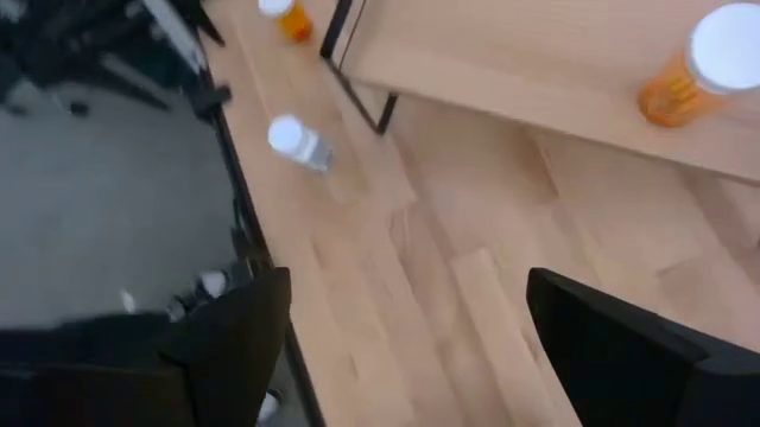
Query: Were this image turned on its side counterclockwise, would the orange-bodied bottle at pixel (710, 71) be shown below or above the white bottle at pixel (297, 142)?
Result: above
Query: Which way would a fan aimed from the orange-bodied bottle at pixel (710, 71) at the white bottle at pixel (297, 142) push the air, right or left as seen by the camera?
Result: left
Query: First claim: the white bottle at pixel (297, 142) is closer to the camera than the orange-bodied bottle at pixel (710, 71). Second claim: the orange-bodied bottle at pixel (710, 71) is closer to the camera than the white bottle at pixel (297, 142). Which should be accepted, the second claim or the first claim?
Result: the second claim
Query: Which of the orange-bodied bottle at pixel (710, 71) or the white bottle at pixel (297, 142) could a straight wire from the camera reach using the shorter length?
Result: the orange-bodied bottle
